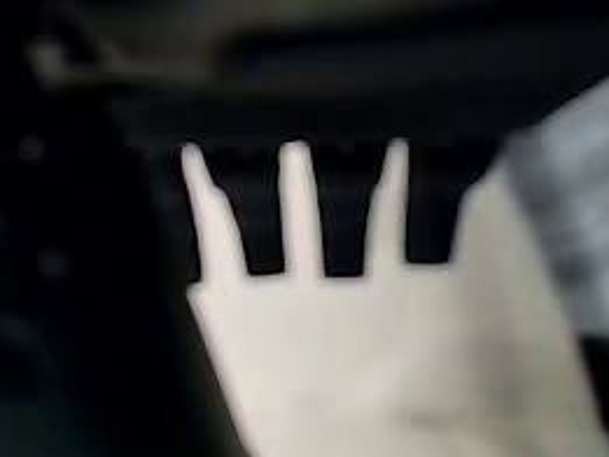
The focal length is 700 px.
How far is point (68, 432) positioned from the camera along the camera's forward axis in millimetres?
61

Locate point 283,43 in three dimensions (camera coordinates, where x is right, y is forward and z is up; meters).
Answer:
(-0.002, 0.056, 0.014)

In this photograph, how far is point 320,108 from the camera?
70 millimetres

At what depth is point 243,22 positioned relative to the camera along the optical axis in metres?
0.05

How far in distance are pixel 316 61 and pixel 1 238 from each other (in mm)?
29

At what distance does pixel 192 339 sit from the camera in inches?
2.85

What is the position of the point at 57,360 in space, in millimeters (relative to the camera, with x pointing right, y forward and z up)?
(-21, 59, -11)

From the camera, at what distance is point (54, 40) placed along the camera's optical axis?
55mm

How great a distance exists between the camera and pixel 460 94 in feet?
0.23

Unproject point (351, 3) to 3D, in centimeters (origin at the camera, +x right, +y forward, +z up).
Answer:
(0.3, 5.2, 1.6)

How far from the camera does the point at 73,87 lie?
61 millimetres

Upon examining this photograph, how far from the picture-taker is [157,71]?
5.9cm

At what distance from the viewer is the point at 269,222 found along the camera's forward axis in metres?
0.14
